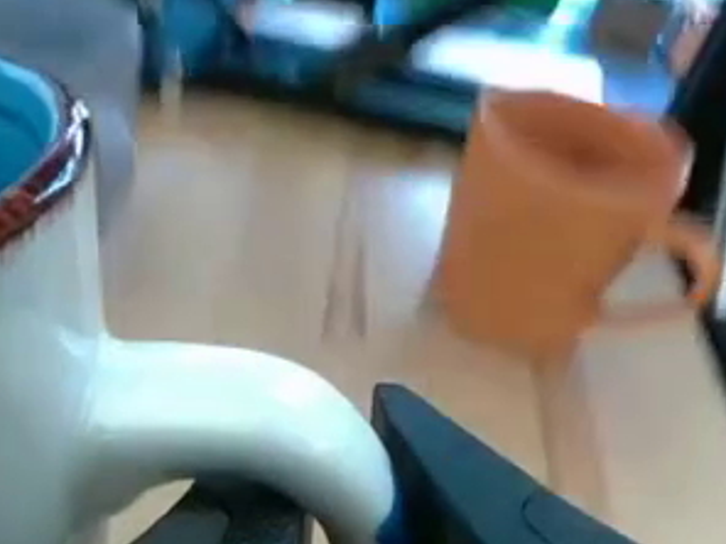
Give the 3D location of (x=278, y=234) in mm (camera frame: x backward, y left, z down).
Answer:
(-404, 44, -19)

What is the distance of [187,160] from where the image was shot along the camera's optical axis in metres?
0.435

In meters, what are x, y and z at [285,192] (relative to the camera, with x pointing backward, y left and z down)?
(-0.433, 0.043, -0.044)

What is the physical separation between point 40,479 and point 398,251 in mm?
346

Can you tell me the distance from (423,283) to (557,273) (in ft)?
0.259

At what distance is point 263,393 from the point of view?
0.260 feet

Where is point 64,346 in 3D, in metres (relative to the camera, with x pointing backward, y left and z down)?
(-0.077, 0.030, 0.008)

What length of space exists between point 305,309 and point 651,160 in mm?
161

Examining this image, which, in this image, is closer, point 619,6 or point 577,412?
point 577,412

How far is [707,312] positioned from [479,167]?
0.175 meters

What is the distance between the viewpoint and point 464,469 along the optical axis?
0.080 m

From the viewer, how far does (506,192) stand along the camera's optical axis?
1.081 feet

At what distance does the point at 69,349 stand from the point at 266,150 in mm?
394

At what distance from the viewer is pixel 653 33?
9.816ft

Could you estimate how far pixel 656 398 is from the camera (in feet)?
1.236

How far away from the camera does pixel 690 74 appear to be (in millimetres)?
498

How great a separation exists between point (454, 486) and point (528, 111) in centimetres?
30.7

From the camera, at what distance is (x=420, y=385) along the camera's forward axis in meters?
0.344

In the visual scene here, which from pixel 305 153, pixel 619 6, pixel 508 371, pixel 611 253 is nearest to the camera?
pixel 611 253

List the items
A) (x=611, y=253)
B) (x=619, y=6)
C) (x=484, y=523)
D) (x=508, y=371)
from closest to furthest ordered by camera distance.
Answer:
(x=484, y=523) → (x=611, y=253) → (x=508, y=371) → (x=619, y=6)

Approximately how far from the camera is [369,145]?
494 millimetres

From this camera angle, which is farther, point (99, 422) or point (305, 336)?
point (305, 336)

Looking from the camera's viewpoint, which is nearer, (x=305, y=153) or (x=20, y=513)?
(x=20, y=513)
